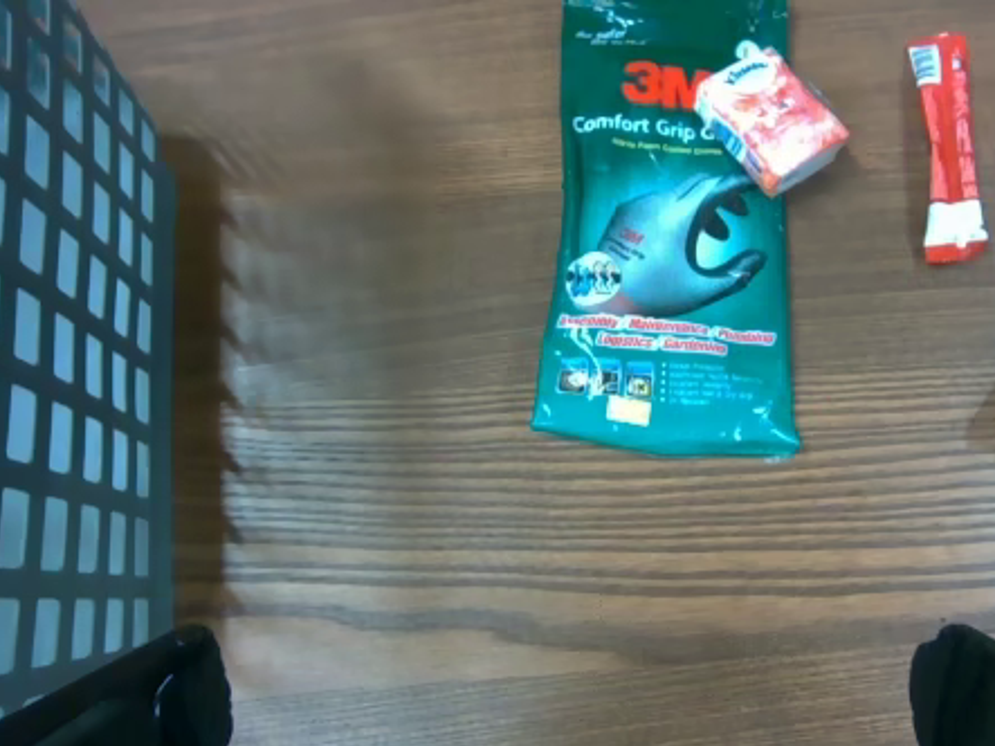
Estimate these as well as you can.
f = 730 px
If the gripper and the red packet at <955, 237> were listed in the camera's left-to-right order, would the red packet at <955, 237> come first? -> no
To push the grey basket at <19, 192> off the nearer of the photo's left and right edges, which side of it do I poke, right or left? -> right
